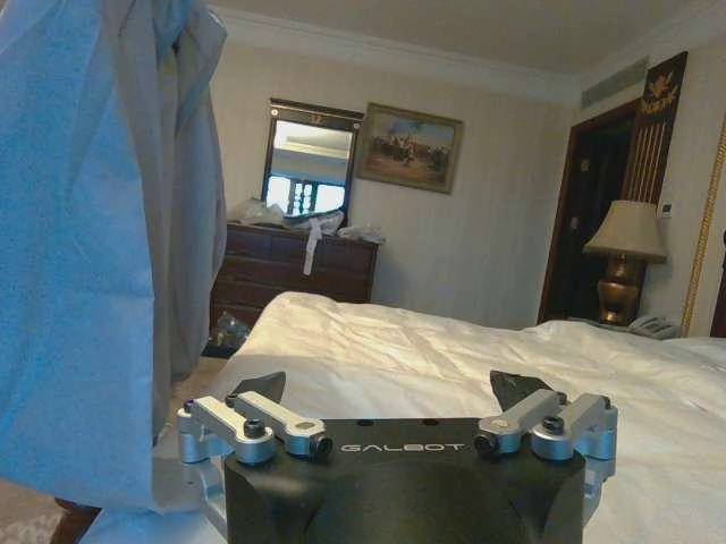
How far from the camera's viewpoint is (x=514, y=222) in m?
3.912

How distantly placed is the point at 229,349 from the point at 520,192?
272.8cm

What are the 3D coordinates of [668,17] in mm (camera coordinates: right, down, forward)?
(1889, -1617, 2752)

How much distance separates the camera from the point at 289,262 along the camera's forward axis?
3.243m

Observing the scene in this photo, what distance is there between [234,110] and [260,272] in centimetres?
138.2

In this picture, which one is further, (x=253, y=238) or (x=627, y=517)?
(x=253, y=238)

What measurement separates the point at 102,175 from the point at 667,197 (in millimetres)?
3070

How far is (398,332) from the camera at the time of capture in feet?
4.432

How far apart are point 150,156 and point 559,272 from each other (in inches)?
151.61

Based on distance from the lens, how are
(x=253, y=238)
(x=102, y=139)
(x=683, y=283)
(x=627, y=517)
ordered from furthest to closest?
(x=253, y=238), (x=683, y=283), (x=627, y=517), (x=102, y=139)

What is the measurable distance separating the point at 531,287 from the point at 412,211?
1279 millimetres

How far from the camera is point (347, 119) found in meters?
3.626

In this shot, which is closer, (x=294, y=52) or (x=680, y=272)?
(x=680, y=272)

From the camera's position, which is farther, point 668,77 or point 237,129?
point 237,129

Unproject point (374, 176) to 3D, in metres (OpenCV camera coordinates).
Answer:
(0.085, -0.847, 3.737)

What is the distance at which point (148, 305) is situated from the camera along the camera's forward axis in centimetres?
37.8

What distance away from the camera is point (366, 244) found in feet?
10.712

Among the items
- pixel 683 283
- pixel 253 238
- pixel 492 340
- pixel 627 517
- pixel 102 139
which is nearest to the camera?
pixel 102 139

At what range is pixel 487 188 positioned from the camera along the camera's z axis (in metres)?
3.856

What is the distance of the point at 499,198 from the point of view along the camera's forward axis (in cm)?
387.5

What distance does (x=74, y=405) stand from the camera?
38.7 centimetres

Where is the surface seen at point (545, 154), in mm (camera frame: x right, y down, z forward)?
(1574, -1073, 3881)

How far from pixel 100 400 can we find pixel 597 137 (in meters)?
4.097
